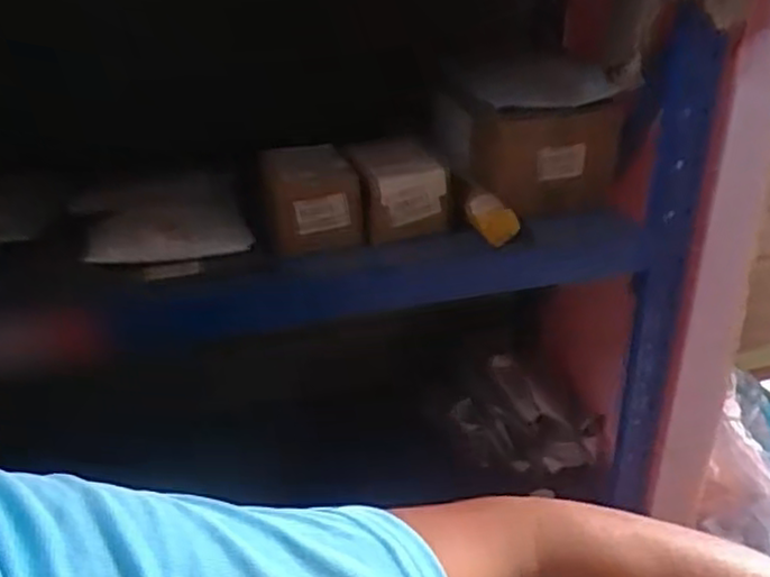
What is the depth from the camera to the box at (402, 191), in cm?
94.3
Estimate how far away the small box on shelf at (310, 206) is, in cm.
90.6
